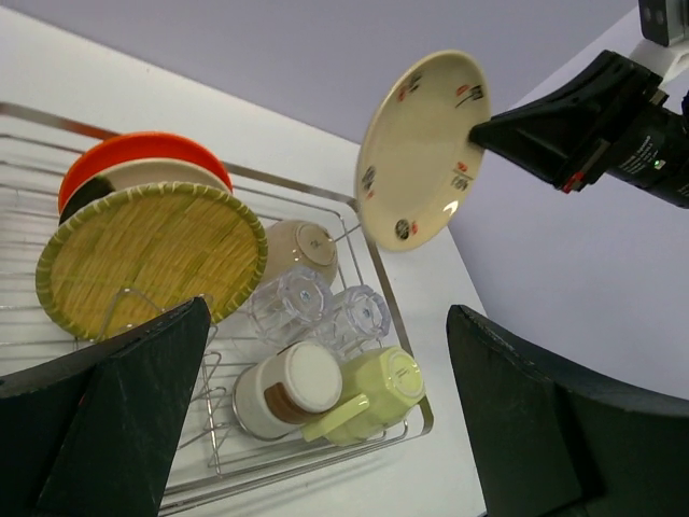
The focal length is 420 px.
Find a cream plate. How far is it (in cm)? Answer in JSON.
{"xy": [420, 162], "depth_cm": 34.6}
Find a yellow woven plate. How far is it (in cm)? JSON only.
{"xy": [170, 242], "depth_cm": 34.4}
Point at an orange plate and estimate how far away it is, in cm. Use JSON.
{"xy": [152, 144], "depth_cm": 35.1}
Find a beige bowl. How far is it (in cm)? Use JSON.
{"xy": [297, 242], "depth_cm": 48.5}
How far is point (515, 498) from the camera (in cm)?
9.1
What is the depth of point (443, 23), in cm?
68.8
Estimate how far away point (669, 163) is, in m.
0.34
